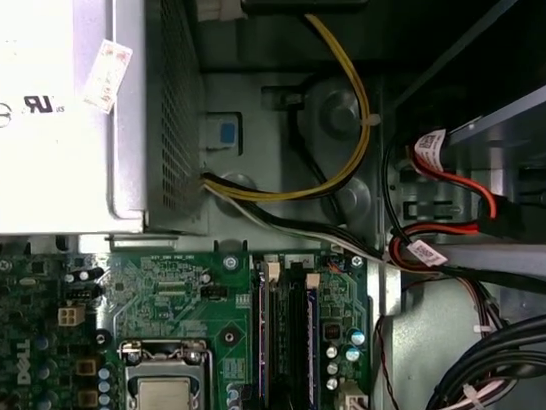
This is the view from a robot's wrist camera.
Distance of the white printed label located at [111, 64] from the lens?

8.7cm

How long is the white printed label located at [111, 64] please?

1.5cm

